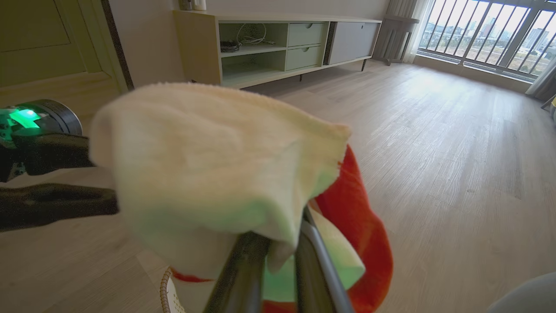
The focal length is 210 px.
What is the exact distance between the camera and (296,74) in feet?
5.262

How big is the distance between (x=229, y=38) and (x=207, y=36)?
1.022 feet

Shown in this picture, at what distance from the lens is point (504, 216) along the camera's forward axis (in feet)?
2.619

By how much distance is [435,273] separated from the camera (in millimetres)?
604

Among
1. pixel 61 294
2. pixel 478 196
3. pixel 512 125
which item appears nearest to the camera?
pixel 61 294

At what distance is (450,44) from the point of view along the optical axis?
2.806 metres

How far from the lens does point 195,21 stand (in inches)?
42.70

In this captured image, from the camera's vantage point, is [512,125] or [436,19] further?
[436,19]

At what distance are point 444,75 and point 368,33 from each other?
4.566 ft

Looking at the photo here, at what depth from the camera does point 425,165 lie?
1.037 metres

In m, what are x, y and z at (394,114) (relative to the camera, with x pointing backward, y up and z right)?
(-1.512, 0.294, 0.824)

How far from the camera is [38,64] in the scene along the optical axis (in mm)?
1292

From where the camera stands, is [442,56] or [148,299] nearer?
[148,299]

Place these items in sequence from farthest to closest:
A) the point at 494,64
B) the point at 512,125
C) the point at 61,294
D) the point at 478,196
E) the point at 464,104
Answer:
the point at 494,64 → the point at 464,104 → the point at 512,125 → the point at 478,196 → the point at 61,294

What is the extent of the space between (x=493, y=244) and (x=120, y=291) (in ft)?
3.708

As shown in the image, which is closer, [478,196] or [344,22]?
[478,196]

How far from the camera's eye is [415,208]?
80.2 centimetres

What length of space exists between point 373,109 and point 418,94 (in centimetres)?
69.6

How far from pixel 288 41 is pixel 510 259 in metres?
1.480

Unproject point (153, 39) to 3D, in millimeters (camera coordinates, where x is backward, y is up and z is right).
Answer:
(-1165, 642, -683)

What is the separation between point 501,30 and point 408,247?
11.289 ft

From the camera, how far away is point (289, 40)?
4.624 ft

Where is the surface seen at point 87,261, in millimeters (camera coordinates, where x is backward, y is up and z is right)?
(-566, -288, -519)
